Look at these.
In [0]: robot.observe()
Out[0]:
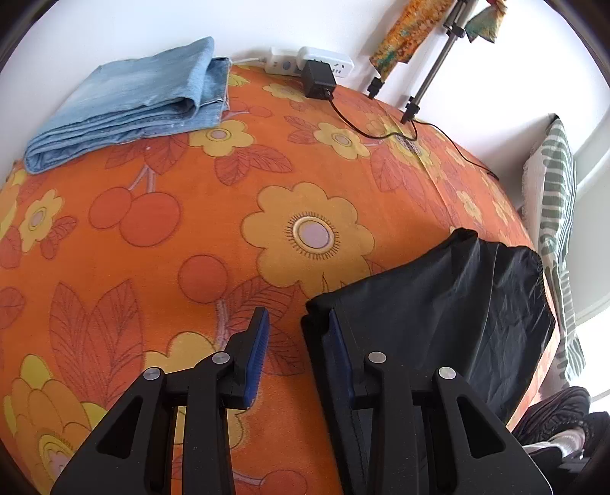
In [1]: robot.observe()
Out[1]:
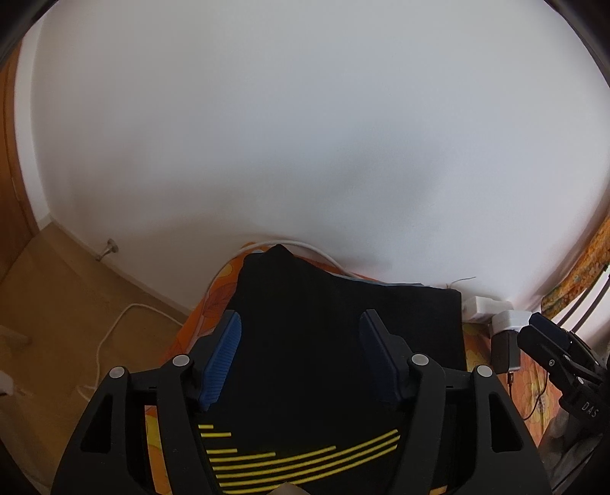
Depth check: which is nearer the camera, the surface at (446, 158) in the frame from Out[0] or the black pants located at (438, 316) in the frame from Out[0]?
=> The black pants located at (438, 316) in the frame from Out[0]
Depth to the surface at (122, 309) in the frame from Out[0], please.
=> 11.0 cm
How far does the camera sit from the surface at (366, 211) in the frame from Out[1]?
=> 30.3 cm
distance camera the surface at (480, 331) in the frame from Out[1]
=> 29.5 cm
